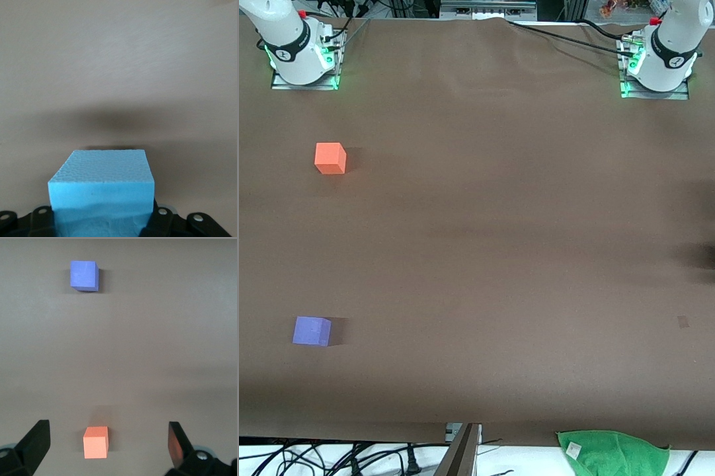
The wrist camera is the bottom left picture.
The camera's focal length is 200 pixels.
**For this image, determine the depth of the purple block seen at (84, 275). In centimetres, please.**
47.5 centimetres

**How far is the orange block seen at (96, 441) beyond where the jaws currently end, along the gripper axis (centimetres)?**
35.3 centimetres

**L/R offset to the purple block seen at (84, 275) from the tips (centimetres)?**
left by 8.1 centimetres

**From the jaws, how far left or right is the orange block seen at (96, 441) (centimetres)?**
left by 6.2 centimetres

